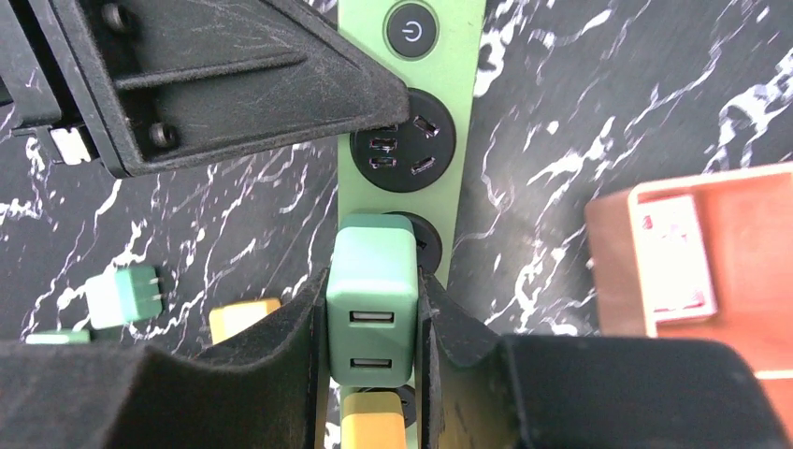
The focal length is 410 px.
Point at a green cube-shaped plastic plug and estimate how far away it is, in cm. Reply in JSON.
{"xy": [372, 280], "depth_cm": 11.4}
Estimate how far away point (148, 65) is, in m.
0.109
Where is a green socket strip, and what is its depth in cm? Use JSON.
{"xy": [439, 72], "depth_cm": 13.2}
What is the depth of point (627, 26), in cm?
25.5
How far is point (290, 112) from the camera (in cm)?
12.2
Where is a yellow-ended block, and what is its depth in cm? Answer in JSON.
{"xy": [372, 420], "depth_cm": 16.9}
